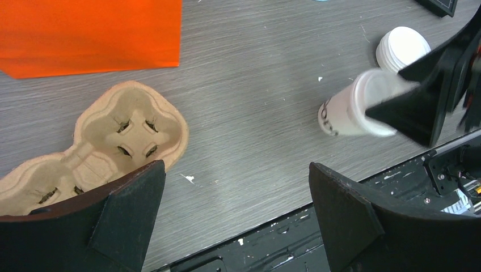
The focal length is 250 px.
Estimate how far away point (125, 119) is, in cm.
30.0
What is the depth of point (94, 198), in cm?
8.7
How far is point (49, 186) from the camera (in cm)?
25.4
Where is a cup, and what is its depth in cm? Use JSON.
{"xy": [378, 85], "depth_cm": 31.1}
